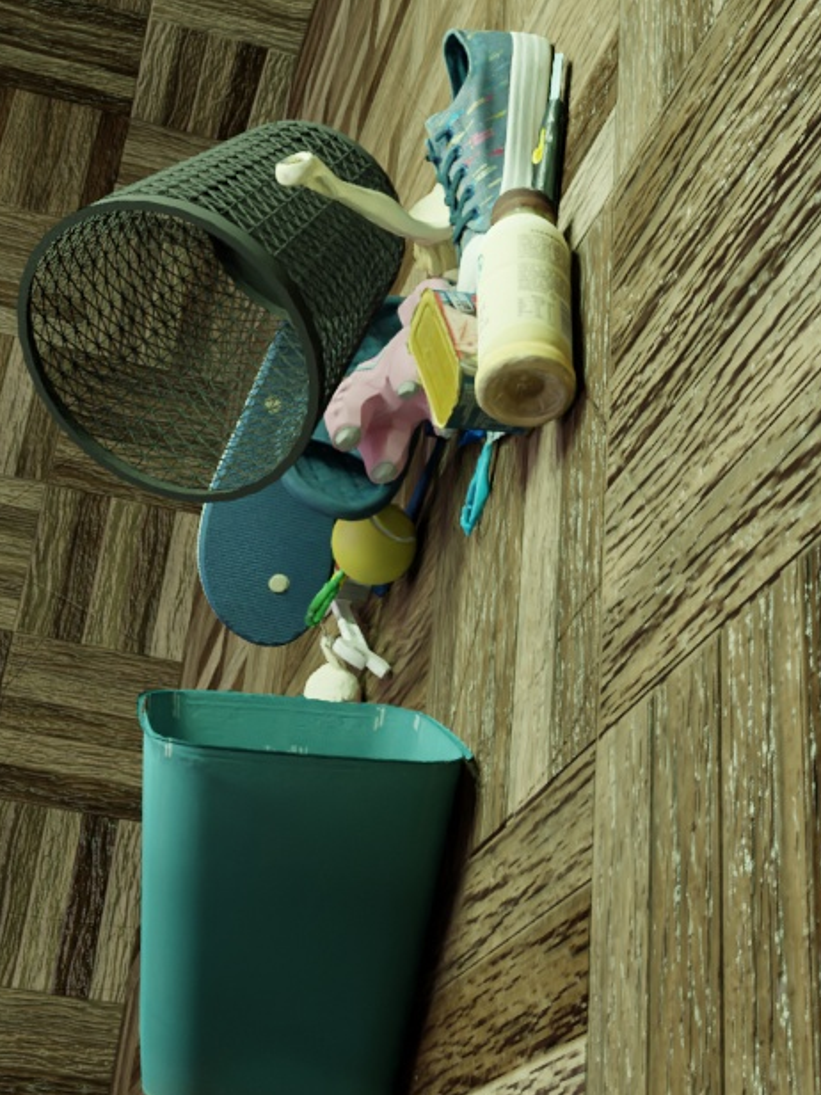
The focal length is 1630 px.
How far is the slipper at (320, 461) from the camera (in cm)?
124.2
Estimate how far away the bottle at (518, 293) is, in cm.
95.6
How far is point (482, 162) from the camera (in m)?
1.083
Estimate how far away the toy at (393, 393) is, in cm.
116.5
